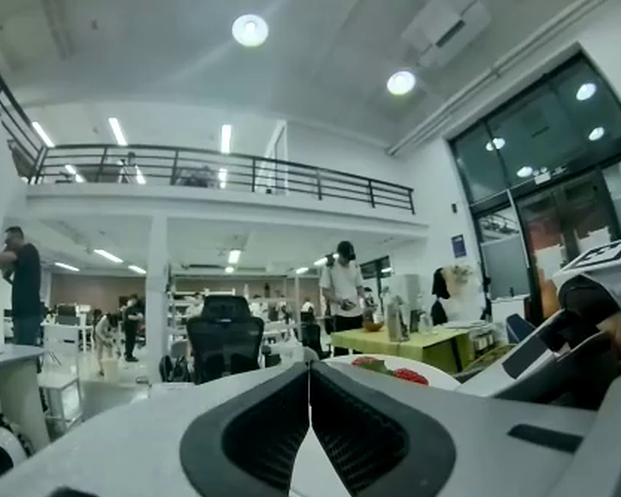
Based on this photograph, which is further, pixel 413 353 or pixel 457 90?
pixel 457 90

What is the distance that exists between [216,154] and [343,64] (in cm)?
315.0

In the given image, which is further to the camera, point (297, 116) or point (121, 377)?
point (297, 116)

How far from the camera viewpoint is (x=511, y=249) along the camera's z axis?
3.61m

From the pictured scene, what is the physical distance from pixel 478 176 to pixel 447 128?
133.8cm

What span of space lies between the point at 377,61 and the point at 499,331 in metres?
5.65

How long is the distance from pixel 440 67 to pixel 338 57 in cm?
224.6

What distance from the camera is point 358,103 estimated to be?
4894 millimetres

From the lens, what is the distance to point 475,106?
3.78m

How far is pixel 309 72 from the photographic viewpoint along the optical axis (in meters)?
3.96

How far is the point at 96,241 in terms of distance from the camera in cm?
377.9

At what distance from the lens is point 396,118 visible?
5.44 m

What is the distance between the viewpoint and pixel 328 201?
13.286 ft

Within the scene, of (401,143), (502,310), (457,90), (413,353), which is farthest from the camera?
(401,143)

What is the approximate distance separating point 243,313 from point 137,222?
9.571 ft

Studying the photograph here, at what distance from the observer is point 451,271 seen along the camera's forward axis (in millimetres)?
4199

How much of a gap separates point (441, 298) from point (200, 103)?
6.53 meters

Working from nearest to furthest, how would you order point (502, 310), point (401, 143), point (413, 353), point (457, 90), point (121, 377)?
point (413, 353), point (121, 377), point (502, 310), point (457, 90), point (401, 143)

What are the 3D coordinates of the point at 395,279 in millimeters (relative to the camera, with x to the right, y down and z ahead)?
(2135, 764, 5466)

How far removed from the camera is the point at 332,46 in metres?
3.50

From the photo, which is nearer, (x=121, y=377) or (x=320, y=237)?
(x=121, y=377)

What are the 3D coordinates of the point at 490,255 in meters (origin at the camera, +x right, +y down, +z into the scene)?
(3.756, 0.128, 4.018)

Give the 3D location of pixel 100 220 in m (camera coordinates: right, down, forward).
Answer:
(-3.351, -0.457, 2.788)
